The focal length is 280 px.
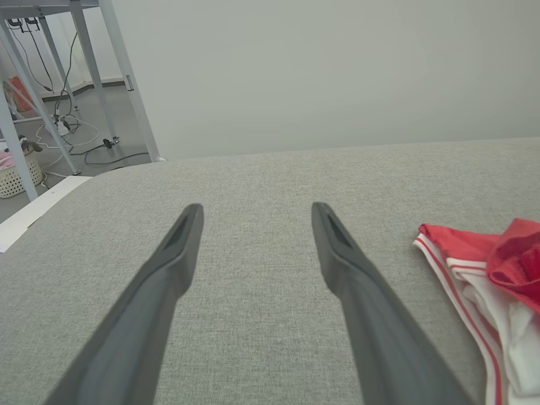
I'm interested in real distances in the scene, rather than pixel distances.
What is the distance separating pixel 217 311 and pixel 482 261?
7.70 inches

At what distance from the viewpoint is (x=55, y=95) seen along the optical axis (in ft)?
7.052

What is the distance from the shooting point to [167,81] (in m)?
0.594

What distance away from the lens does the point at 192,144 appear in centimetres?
69.2

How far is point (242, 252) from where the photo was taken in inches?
10.10

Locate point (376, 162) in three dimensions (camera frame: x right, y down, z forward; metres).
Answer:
(0.141, -0.053, 0.378)

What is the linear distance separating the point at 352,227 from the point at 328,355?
0.123m

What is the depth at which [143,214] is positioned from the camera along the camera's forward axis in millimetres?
317

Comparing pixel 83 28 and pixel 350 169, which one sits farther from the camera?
pixel 83 28

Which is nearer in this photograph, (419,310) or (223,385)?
(223,385)

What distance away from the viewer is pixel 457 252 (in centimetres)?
21.2

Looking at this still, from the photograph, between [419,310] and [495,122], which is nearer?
[419,310]

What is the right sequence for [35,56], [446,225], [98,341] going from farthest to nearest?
[35,56]
[446,225]
[98,341]

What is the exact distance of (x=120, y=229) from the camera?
0.301 m

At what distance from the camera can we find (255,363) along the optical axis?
18.3 cm

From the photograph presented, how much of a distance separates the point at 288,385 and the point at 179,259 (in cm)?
14.1

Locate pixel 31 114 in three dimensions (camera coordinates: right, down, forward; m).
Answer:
(-2.100, -0.776, 2.165)

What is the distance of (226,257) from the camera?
253 mm

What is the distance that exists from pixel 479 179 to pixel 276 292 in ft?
0.896

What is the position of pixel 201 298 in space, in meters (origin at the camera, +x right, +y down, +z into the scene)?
(-0.056, 0.078, 0.221)

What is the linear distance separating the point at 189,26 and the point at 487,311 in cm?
62.0

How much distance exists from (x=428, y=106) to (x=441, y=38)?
13.0 centimetres

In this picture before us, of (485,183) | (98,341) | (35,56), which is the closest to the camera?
(98,341)
